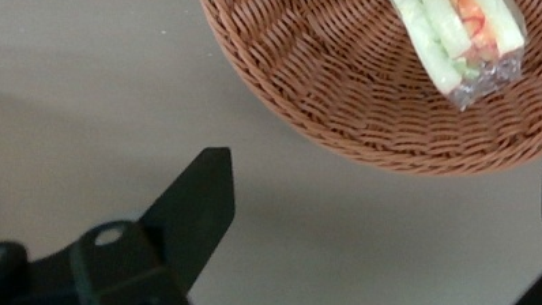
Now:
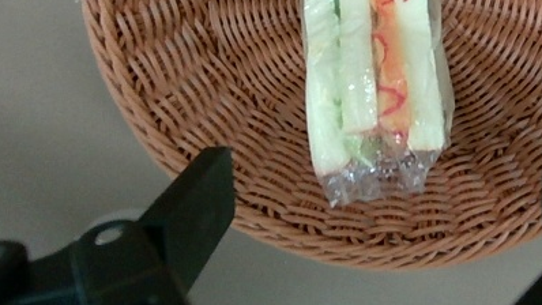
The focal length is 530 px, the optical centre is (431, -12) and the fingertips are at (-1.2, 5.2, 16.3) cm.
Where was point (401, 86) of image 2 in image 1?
[478, 12]
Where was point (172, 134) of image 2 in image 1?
[322, 120]
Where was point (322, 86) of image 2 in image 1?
[422, 34]
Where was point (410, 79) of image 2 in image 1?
[483, 4]
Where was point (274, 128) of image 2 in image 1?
[393, 93]
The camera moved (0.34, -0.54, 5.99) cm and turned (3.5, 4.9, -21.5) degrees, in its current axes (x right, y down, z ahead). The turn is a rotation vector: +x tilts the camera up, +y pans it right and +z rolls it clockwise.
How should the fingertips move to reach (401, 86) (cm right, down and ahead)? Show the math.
Match in image 1: (478, 12)
Lens distortion: small
With the camera's turn undone = (478, 12) rotated by (-3.5, -4.9, 21.5) degrees = (416, 51)
Shift in y = 51 - 86 = -35 px
Pixels from centre = 51 - (-12) = 63 px
Depth = (focal length * move down - pixels from centre * move ahead) / shift = (530 * (-0.54) - 63 * 5.99) / (-35) = (-286.2 - 377.37) / (-35) = -663.57 / (-35) = 19.0 cm
Right of the camera = (x - centre x) * depth / focal length = (401 - 431) * 19.0 / 530 = -1.1 cm
Down from the camera = (y - centre y) * depth / focal length = (86 - (-12)) * 19.0 / 530 = 3.5 cm
Offset = (right, down, depth) - fingertips = (-1.1, 3.5, 19.0) - (-1.2, 5.2, 16.3) = (0.1, -1.7, 2.7) cm
Between the fingers? no
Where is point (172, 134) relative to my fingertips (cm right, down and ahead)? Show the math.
Match in image 1: (322, 120)
Lens distortion: small
With the camera's turn undone = (322, 120) rotated by (-3.5, -4.9, 21.5) degrees = (224, 98)
Shift in x = 224 - 172 = 52 px
Pixels from centre = 224 - 431 = -207 px
Depth = (focal length * move right - pixels from centre * move ahead) / shift = (530 * 0.34 - (-207) * 5.99) / 52 = (180.2 - (-1239.93)) / 52 = 1420.13 / 52 = 27.3 cm
Right of the camera ≈ -13.5 cm
Down from the camera ≈ 7.6 cm
Offset = (right, down, depth) - fingertips = (-13.5, 7.6, 27.3) - (-1.2, 5.2, 16.3) = (-12.3, 2.4, 11.0) cm
Between the fingers? no
